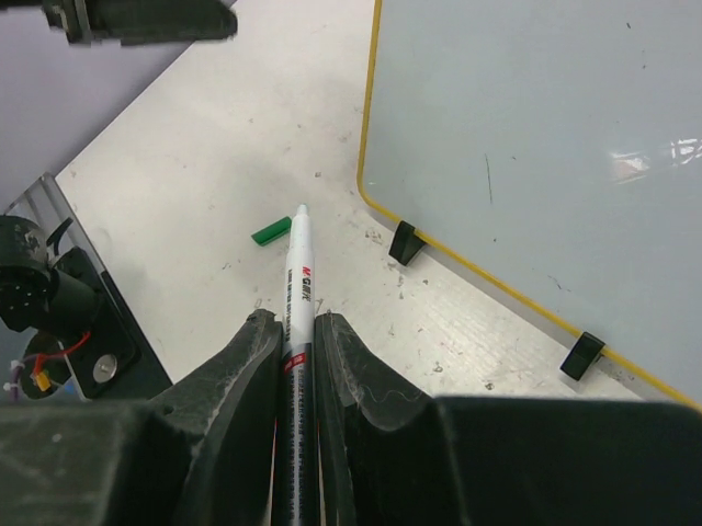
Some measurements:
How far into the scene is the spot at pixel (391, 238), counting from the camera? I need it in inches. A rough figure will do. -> 17 inches
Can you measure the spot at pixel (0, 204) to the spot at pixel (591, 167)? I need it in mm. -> 740 millimetres
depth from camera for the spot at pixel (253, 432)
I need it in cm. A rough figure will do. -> 7 centimetres
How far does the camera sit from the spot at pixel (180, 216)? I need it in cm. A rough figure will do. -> 53 centimetres
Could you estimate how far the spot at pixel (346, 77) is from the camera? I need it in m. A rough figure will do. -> 0.53 metres
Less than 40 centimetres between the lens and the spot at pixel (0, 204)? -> no
